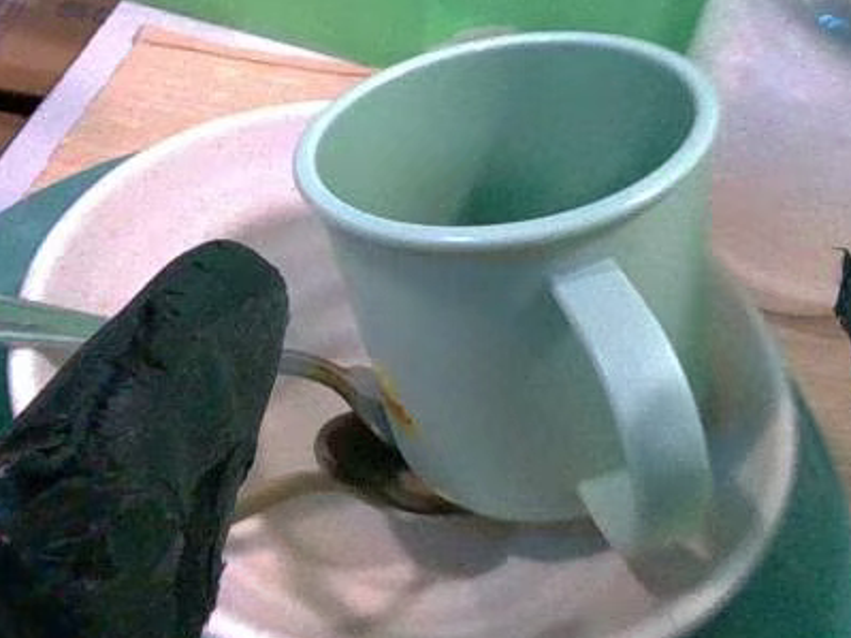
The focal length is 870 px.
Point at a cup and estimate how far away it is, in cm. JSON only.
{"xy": [508, 257], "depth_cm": 13.8}
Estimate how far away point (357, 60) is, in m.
0.395
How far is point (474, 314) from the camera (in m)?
0.146
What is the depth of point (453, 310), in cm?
14.7
